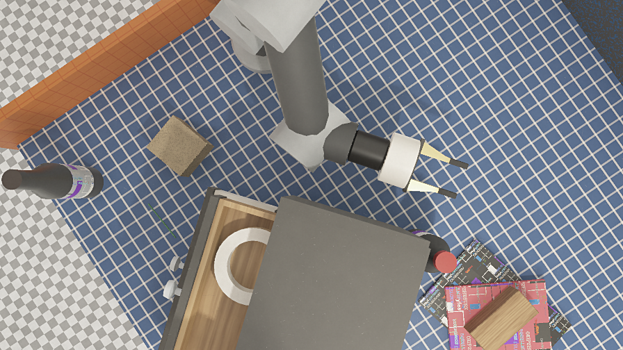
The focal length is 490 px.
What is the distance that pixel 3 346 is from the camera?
5.344ft

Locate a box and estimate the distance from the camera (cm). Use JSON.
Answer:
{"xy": [180, 146], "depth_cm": 88.2}

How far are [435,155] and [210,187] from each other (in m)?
0.383

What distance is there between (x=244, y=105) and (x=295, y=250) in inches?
14.81

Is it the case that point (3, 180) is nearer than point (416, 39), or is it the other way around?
point (3, 180)

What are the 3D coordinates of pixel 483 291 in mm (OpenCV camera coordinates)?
(312, 211, 893)

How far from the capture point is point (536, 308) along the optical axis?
88.9 cm

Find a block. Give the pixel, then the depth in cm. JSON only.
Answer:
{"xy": [500, 319], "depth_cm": 84.7}

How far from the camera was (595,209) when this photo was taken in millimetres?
916

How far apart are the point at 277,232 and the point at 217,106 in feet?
1.214

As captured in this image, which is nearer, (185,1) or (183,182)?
(185,1)

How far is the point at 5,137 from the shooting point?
0.894 meters

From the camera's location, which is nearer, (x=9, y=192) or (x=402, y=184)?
(x=402, y=184)

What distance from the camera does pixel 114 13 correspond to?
1.657 meters

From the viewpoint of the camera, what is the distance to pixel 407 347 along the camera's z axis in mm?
916

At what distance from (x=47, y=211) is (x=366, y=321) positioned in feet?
4.490

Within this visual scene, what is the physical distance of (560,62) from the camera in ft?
3.040

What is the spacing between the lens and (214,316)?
0.743m

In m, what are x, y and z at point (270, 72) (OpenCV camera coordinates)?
(-0.078, -0.193, 0.929)

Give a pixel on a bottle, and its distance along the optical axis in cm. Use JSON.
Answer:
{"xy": [55, 181], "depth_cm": 78.5}
